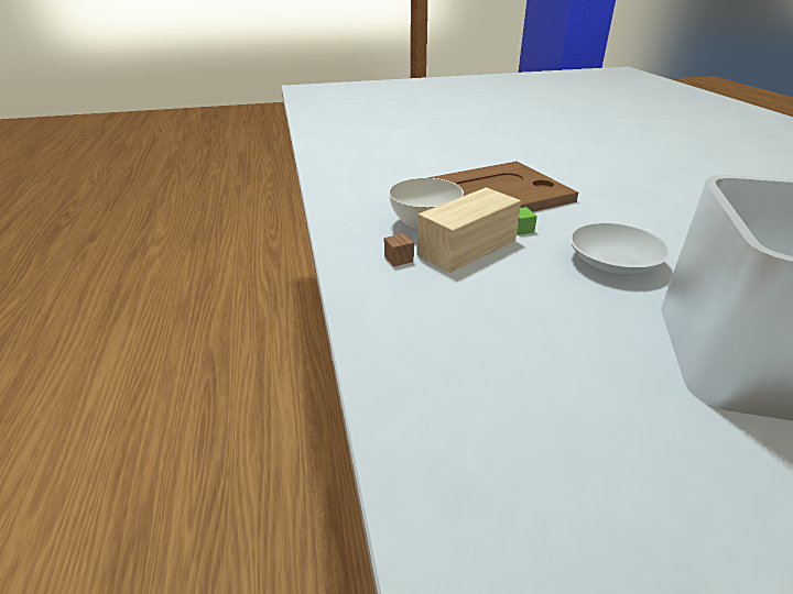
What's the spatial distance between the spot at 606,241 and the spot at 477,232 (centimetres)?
18.3
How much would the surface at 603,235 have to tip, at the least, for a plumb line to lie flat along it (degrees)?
46
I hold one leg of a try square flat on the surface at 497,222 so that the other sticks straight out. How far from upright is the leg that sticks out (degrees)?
90
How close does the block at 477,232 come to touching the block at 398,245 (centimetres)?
1.1
